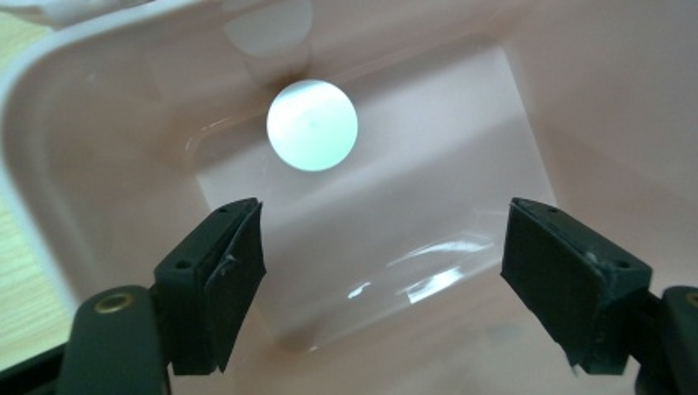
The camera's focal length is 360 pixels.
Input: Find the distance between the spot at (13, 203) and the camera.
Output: Looks like 7.9 cm.
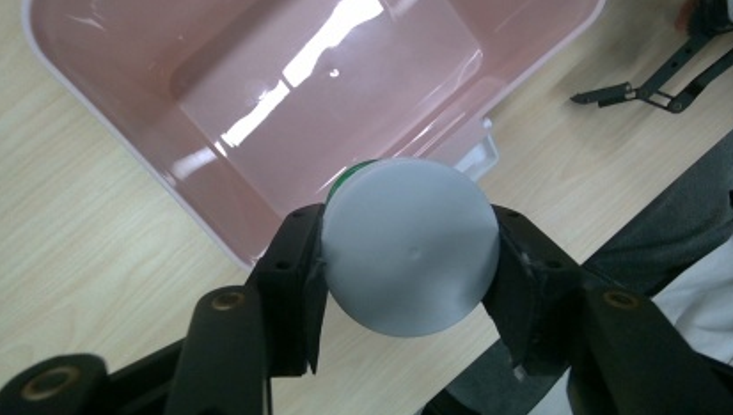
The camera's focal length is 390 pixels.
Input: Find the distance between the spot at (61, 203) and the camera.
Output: Looks like 27.3 cm.
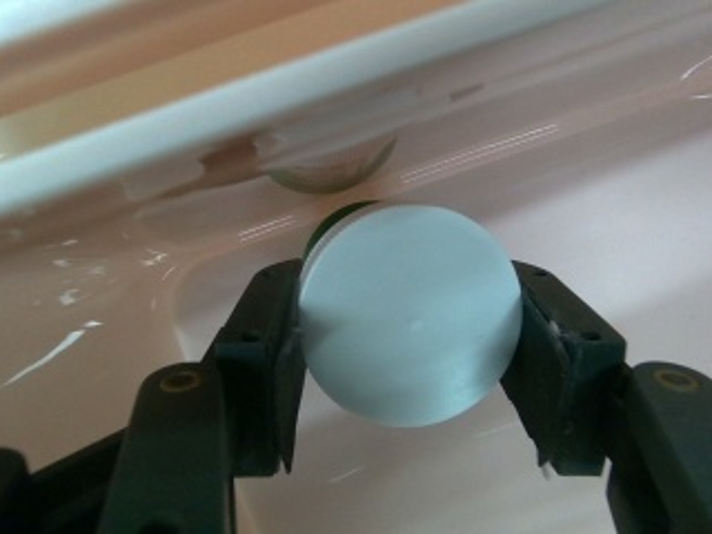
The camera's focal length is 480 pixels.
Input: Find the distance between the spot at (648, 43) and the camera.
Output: Looks like 14.6 cm.
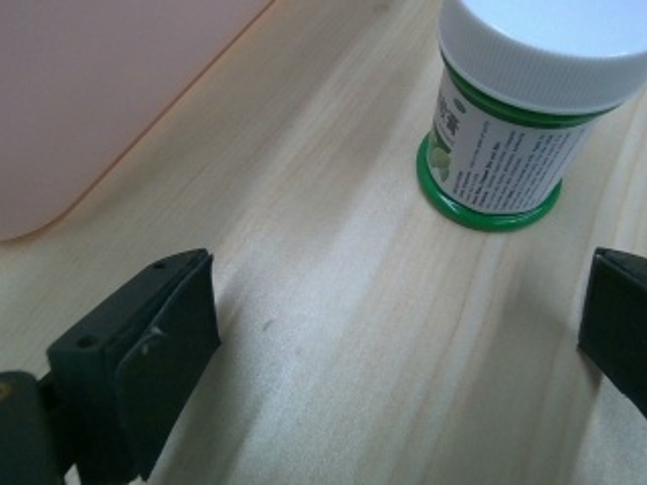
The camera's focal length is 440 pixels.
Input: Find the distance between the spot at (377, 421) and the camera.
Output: Looks like 9.2 cm.
